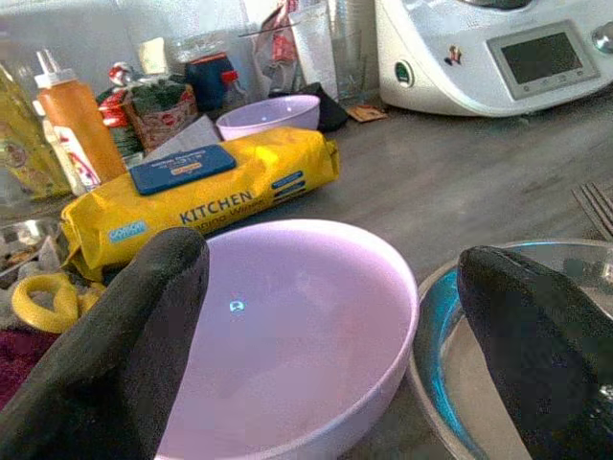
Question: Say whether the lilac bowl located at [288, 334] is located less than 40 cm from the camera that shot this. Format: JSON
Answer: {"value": true}

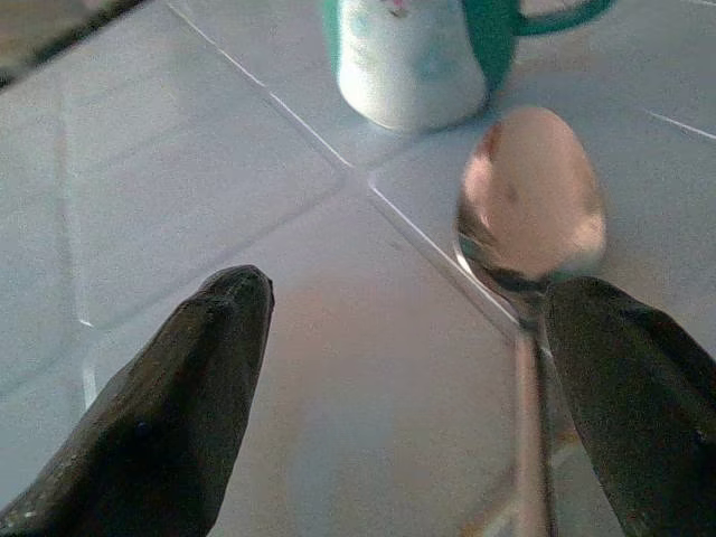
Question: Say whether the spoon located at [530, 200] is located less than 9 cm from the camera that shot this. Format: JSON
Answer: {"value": false}

